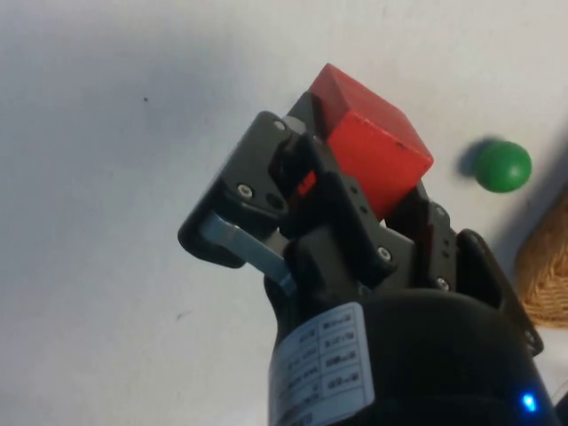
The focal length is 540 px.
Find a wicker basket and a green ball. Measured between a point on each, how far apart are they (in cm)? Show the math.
Wicker basket: at (543, 266), depth ≈ 48.6 cm
Green ball: at (502, 164), depth ≈ 42.7 cm
Gap in the image plane ≈ 10.4 cm
Depth gap = 48.6 − 42.7 = 5.9 cm
Total distance = √(gap in the image plane² + depth gap²) = √(10.4² + 5.9²) = 12.0 cm
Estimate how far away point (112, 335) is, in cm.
50.5
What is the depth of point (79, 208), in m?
0.409
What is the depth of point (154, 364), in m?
0.545
